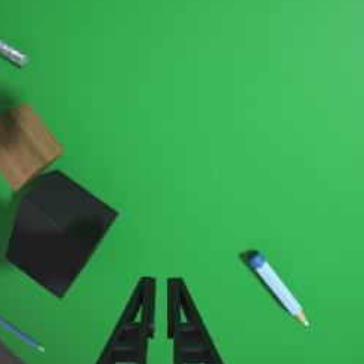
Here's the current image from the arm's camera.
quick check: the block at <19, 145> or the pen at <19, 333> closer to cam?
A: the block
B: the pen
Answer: A: the block
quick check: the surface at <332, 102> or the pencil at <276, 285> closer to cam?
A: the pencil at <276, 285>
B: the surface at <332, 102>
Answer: B: the surface at <332, 102>
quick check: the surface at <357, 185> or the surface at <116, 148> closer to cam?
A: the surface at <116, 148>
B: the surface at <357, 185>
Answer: B: the surface at <357, 185>
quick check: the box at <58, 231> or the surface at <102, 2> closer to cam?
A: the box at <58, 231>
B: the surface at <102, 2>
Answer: B: the surface at <102, 2>
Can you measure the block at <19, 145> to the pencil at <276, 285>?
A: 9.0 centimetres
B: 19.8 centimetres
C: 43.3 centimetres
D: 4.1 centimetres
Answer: B: 19.8 centimetres
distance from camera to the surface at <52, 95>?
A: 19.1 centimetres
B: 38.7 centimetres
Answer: A: 19.1 centimetres
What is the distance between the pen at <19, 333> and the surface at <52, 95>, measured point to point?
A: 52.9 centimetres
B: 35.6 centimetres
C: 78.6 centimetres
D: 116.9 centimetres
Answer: B: 35.6 centimetres
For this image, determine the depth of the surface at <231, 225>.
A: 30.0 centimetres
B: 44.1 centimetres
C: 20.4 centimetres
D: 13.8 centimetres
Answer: C: 20.4 centimetres
